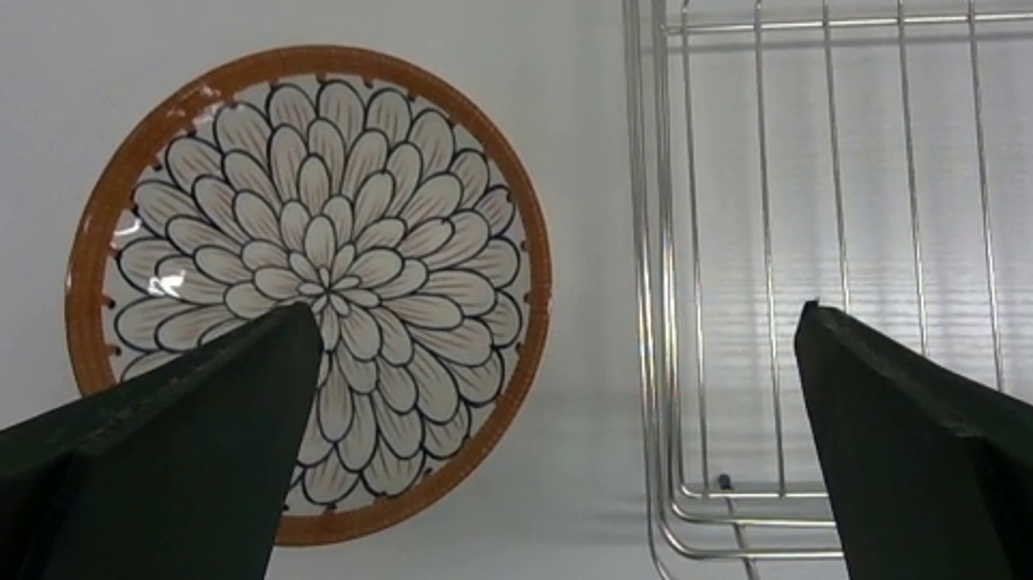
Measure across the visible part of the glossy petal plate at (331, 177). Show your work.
True span ≈ 20.4 cm
Edge pixels: (129, 135), (510, 422)
Span in pixels = sqrt((510 - 129)^2 + (422 - 135)^2) = 477 px
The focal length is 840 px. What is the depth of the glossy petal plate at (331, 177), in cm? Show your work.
Distance = focal length * true span / span in pixels = 840 * 20.4 / 477 = 35.9 cm
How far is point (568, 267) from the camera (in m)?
0.371
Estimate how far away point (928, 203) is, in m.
0.365
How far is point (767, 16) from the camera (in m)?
0.382
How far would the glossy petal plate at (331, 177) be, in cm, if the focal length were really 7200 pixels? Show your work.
Distance = focal length * true span / span in pixels = 7200 * 20.4 / 477 = 307.9 cm
